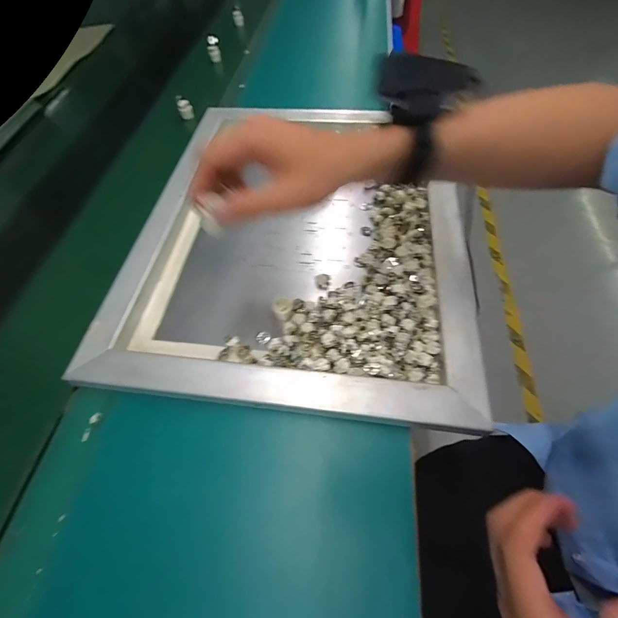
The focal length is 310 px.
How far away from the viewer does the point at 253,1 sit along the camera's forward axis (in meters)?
1.074

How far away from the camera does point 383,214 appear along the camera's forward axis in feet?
1.415

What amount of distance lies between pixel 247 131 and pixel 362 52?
105.5 centimetres

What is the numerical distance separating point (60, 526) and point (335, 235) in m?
0.418

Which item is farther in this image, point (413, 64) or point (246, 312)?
point (246, 312)

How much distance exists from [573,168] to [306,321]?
28.5cm

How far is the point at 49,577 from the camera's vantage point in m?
0.254

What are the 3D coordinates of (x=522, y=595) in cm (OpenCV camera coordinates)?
(12.4, 16.7, 18.2)

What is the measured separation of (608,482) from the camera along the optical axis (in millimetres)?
276

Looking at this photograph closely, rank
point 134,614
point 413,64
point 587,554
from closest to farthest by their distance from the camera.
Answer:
point 413,64
point 134,614
point 587,554

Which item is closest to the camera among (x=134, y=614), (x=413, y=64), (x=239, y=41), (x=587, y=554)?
(x=413, y=64)

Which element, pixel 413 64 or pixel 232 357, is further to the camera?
pixel 232 357

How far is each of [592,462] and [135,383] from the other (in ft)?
1.437

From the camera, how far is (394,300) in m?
0.347

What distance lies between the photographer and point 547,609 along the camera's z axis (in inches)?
6.88

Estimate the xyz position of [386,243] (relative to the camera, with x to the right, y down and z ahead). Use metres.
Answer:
(0.095, -0.081, 0.384)

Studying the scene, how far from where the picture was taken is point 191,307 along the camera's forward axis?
37.4 centimetres

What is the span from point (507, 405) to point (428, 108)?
1028 millimetres

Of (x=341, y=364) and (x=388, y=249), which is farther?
(x=388, y=249)

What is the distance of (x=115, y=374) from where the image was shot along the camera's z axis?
1.020 ft

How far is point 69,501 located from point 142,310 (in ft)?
0.657

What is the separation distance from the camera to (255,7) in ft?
3.564

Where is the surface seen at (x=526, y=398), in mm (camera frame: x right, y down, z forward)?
(707, 289, 1014)
